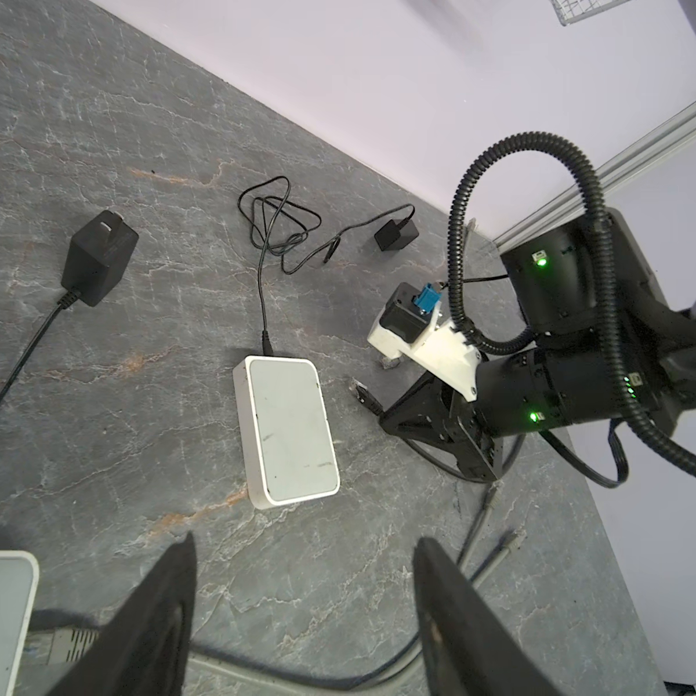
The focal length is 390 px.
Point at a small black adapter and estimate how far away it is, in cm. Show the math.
Pixel: (100, 250)
Edges: (71, 292), (123, 221)
Size in pixels = √((123 - 71)² + (292 - 221)²) = 88 px
Real size ≈ 5.6 cm
Depth = focal length × real size / size in pixels = 390 × 5.6 / 88 = 24.8 cm
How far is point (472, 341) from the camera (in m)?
0.297
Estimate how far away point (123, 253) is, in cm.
24.9
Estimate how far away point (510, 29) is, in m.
0.499
